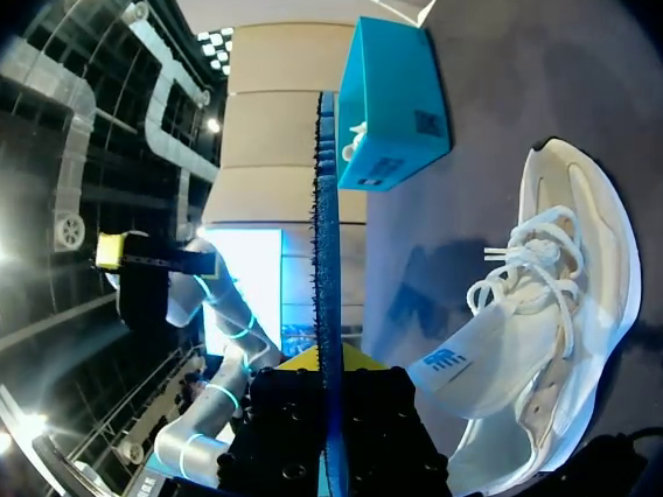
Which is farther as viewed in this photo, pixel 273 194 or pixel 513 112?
pixel 273 194

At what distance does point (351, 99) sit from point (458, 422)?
0.81m

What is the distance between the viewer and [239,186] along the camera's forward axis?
205.3cm

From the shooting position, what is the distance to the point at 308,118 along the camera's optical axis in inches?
83.52

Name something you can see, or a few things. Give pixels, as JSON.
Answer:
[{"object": "shoe", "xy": [544, 319]}, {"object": "insole", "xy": [325, 236]}]

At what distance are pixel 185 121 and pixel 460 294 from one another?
21.599 ft

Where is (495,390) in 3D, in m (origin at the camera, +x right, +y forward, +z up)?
(0.069, 0.073, -0.059)

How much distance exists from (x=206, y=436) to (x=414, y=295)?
547mm

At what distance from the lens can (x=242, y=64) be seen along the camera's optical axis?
6.003ft

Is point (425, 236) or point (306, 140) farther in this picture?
point (306, 140)

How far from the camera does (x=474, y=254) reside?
291 millimetres

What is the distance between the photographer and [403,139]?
33.0 centimetres

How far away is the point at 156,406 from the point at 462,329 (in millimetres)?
6536

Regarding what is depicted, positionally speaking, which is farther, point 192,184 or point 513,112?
point 192,184

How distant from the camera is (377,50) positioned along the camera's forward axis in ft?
1.04

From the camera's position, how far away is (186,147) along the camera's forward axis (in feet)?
16.06

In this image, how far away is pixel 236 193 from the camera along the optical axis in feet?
6.59

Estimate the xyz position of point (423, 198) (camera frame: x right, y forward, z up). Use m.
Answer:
(0.178, 0.448, 0.097)
